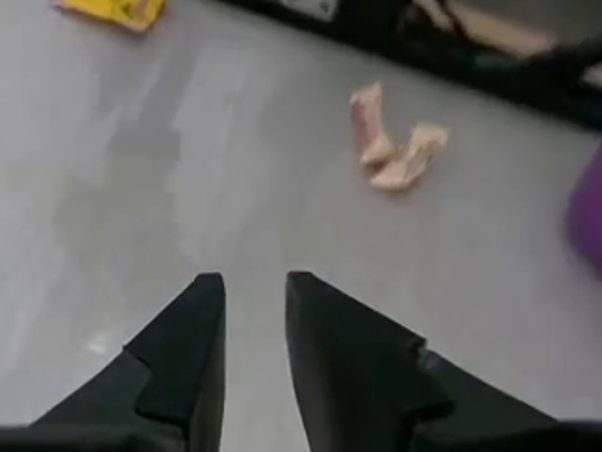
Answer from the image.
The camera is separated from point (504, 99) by 57.0 cm.
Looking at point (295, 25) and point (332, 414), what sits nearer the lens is point (332, 414).
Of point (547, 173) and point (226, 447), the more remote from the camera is point (547, 173).
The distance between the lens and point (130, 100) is 39.3 cm.
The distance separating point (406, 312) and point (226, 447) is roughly 14.1 cm.
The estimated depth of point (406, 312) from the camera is 36.2 cm.
